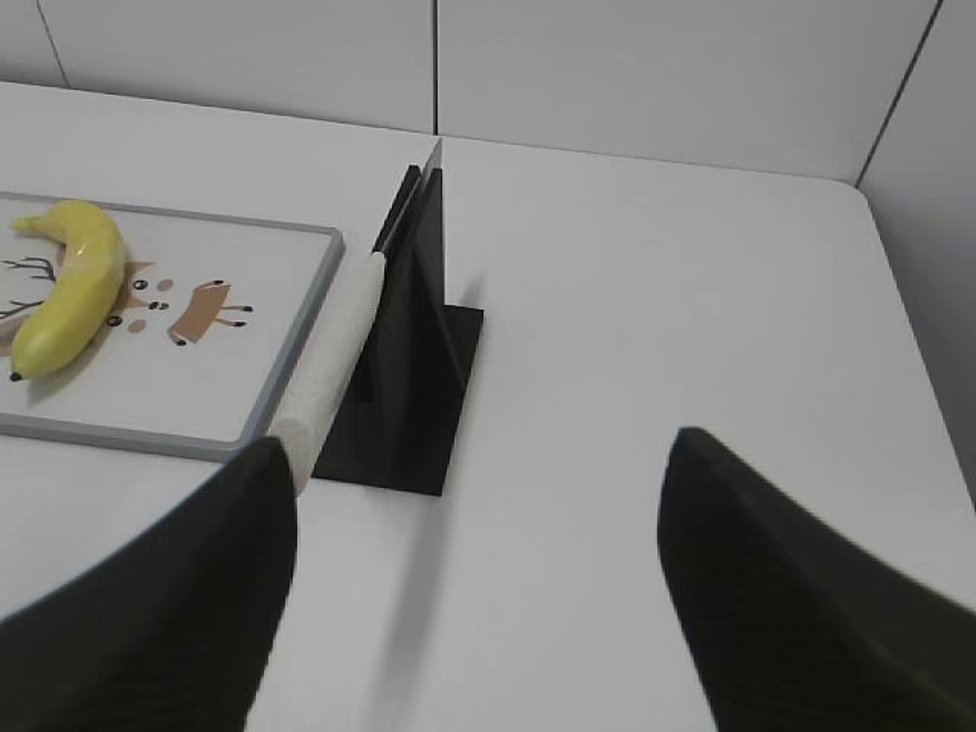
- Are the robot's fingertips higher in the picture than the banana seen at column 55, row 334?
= no
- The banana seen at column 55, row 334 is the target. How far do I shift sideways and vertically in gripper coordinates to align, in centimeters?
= left 25.5, down 11.5
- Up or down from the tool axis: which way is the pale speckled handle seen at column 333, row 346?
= down
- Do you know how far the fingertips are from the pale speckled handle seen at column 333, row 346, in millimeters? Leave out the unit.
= 197
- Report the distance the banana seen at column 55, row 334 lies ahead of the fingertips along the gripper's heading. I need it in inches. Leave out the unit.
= 12.9
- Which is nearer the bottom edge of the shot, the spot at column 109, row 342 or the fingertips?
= the fingertips
